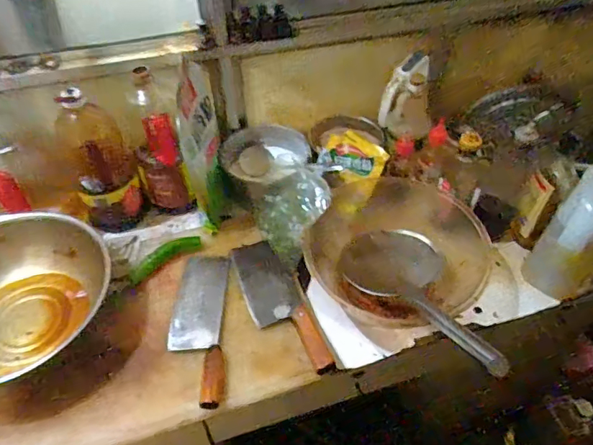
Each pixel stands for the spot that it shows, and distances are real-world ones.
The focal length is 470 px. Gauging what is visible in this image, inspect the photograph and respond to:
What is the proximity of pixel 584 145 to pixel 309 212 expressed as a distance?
43.3 centimetres

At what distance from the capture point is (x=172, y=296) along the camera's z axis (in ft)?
2.63

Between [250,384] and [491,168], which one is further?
[491,168]

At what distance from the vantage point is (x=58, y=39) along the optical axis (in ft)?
3.17

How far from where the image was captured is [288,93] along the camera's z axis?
0.98 m

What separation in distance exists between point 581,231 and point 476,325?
0.22m

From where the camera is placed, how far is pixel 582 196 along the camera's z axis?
0.74 meters

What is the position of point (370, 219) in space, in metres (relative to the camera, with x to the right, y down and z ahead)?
(0.136, -0.006, 0.875)

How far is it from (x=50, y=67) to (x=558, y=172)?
85.8cm

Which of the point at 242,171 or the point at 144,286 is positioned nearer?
the point at 144,286

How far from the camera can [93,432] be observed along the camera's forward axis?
0.69 meters

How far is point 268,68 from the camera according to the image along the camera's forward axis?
3.100 ft

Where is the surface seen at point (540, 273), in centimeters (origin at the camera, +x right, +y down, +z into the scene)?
(43.9, 9.1, 85.4)

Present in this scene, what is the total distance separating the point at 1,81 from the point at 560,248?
97.6 cm

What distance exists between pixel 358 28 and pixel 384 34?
0.05 metres

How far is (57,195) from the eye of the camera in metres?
0.87

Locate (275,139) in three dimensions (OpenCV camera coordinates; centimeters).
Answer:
(-4.3, -17.4, 98.9)

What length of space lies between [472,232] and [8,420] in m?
0.78

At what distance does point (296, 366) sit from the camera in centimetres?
71.8

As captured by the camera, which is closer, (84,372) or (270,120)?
(84,372)

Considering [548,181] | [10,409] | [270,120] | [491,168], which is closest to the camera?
[10,409]

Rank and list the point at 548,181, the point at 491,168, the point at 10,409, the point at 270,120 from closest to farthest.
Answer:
the point at 10,409, the point at 548,181, the point at 491,168, the point at 270,120

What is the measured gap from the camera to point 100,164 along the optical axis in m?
0.84
